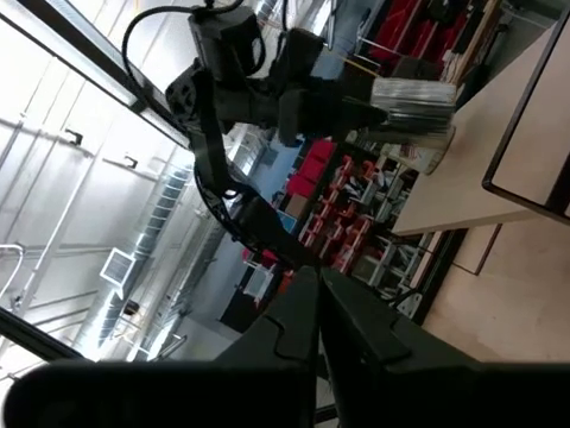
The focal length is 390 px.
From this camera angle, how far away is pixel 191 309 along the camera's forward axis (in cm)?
455.1

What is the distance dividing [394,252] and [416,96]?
213.6cm

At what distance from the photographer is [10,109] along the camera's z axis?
229.7cm

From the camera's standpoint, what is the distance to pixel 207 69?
18.30 inches

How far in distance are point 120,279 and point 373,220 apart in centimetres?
287.4

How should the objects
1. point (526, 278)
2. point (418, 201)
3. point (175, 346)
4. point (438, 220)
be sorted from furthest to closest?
point (175, 346) → point (418, 201) → point (526, 278) → point (438, 220)

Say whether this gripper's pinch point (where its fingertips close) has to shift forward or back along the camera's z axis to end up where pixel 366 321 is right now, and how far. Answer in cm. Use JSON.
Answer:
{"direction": "back", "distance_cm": 3.7}

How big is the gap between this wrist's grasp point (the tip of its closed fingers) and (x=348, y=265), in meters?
2.519

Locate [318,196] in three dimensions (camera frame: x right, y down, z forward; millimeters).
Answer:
(231, -117, 2653)

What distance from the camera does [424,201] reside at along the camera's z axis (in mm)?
508

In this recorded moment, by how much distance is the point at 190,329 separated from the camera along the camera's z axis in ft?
14.929

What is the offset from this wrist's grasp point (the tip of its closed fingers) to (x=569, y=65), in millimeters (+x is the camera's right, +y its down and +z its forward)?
(195, -125, 168)

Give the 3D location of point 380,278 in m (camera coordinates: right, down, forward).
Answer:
(0.610, 0.415, 2.462)

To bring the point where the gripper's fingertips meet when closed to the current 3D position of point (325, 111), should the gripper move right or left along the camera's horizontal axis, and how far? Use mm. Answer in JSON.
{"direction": "right", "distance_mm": 38}

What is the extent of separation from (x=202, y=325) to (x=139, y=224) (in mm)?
1428

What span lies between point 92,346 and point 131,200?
165.4cm

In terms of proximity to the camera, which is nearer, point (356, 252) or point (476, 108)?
point (476, 108)

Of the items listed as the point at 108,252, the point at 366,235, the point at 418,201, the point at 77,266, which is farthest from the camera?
the point at 108,252

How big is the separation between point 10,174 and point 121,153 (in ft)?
3.531

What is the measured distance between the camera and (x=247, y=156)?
13.134 ft

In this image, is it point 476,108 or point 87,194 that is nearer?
point 476,108

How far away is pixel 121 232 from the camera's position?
4.081m

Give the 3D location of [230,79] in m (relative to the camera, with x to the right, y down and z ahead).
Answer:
(-0.065, -0.162, 0.462)

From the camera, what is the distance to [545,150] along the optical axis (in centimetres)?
24.8

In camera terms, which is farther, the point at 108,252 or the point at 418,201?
the point at 108,252

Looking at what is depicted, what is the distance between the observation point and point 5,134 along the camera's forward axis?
2349 mm
